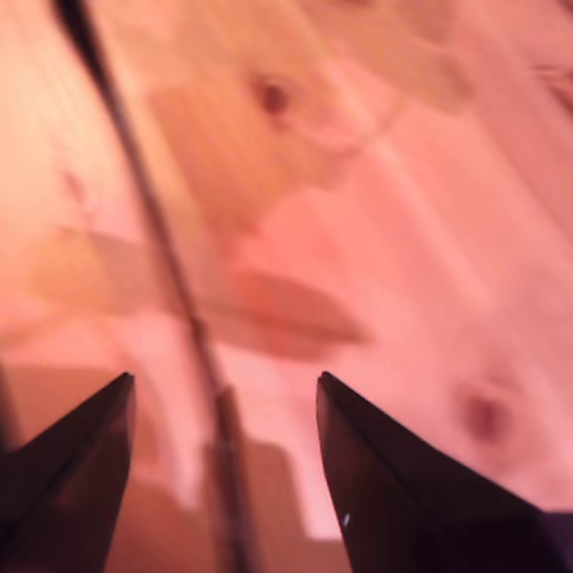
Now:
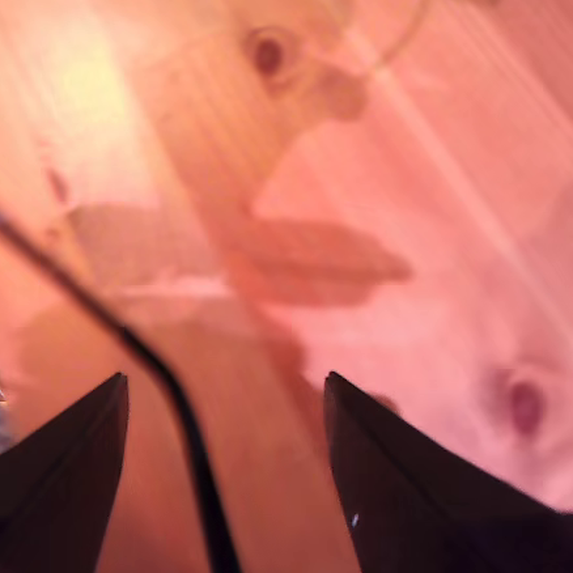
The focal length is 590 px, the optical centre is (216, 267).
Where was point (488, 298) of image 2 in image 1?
[463, 326]
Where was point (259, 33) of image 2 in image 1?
[267, 79]
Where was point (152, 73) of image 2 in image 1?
[169, 98]
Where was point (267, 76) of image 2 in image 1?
[273, 115]
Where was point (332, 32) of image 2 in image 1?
[331, 87]
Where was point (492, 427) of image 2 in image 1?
[469, 437]
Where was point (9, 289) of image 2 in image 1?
[20, 279]
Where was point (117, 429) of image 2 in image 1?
on the gripper
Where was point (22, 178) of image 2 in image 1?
[38, 175]
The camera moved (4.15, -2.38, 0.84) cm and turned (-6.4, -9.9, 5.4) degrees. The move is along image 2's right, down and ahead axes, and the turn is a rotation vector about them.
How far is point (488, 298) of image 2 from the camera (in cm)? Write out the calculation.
Same point in image 1: (463, 326)
Lens distortion: small
Without the rotation = (463, 326) rotated by (6.4, 9.9, -5.4) degrees = (594, 232)
Shift in x = 594 - 488 = 106 px
Pixels from centre = 594 - 216 = 378 px
Depth = (focal length · move right - pixels from centre · move ahead) / shift = (590 · 4.15 - 378 · 0.84) / 106 = (2448.5 - 317.52) / 106 = 2130.98 / 106 = 20.1 cm
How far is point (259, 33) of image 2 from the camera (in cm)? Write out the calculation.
Same point in image 1: (267, 79)
Lens distortion: small
Without the rotation = (267, 79) rotated by (6.4, 9.9, -5.4) degrees = (354, -13)
Shift in x = 354 - 259 = 95 px
Pixels from centre = 354 - 216 = 138 px
Depth = (focal length · move right - pixels from centre · move ahead) / shift = (590 · 4.15 - 138 · 0.84) / 95 = (2448.5 - 115.92) / 95 = 2332.58 / 95 = 24.6 cm
